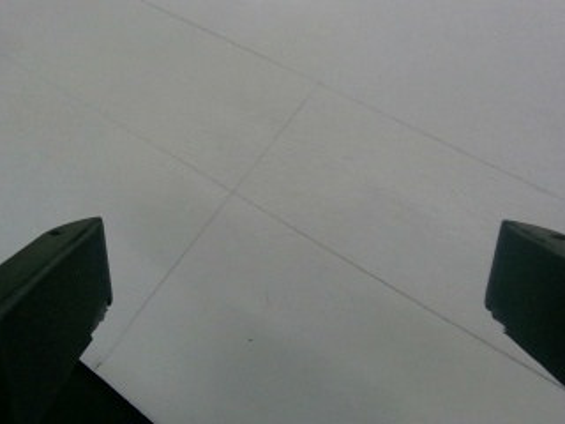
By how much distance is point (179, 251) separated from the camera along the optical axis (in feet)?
0.638

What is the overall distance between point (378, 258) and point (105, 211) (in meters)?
0.146

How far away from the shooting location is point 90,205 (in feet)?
0.667

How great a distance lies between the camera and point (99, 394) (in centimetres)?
16.6

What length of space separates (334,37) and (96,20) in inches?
6.61

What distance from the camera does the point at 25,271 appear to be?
64mm

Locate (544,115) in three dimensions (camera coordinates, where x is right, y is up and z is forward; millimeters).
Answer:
(155, 57, 235)

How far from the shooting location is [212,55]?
9.89 inches

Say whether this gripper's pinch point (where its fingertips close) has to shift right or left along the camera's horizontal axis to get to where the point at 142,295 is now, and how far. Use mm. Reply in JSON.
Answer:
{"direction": "left", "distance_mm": 71}

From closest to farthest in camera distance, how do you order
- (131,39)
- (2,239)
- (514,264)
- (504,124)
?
(514,264), (2,239), (504,124), (131,39)

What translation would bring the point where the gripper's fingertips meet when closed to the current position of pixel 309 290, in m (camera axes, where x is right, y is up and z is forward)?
(0.011, -0.032, 0.076)

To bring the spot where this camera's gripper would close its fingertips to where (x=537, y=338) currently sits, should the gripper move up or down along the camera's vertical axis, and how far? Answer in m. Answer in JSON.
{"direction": "down", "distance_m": 0.019}

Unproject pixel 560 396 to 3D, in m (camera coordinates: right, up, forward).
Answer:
(0.120, -0.080, 0.172)

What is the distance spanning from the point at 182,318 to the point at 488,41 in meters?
0.259

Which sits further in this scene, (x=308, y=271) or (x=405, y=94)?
(x=405, y=94)

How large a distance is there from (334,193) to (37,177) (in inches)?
6.58

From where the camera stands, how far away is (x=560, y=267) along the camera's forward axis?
2.91 inches

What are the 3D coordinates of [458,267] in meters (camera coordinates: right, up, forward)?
(0.087, -0.028, 0.195)

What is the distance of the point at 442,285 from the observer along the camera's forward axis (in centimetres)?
19.1

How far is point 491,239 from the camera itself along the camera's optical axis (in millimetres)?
202

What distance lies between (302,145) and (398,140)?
55mm

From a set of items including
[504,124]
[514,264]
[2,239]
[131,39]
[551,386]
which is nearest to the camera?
[514,264]

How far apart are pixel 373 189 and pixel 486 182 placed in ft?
0.204

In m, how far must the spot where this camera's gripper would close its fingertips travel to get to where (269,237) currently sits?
0.087

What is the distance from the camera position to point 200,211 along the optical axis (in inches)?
8.04

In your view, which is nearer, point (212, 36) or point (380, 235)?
point (380, 235)

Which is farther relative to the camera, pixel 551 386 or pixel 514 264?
pixel 551 386
